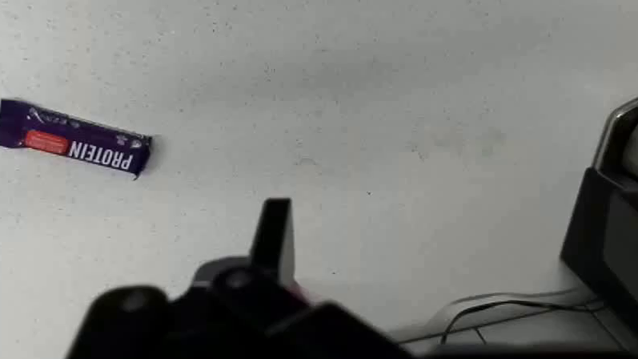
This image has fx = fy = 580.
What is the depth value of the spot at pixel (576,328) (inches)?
~35.9 inches

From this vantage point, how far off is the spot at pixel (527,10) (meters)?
~0.639 meters

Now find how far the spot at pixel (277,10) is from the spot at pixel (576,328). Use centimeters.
~68.9 centimeters

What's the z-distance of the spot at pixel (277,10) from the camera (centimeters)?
~56.5 centimeters

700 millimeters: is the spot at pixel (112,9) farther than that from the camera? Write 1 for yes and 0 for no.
0

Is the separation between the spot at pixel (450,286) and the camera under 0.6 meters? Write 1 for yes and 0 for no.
0

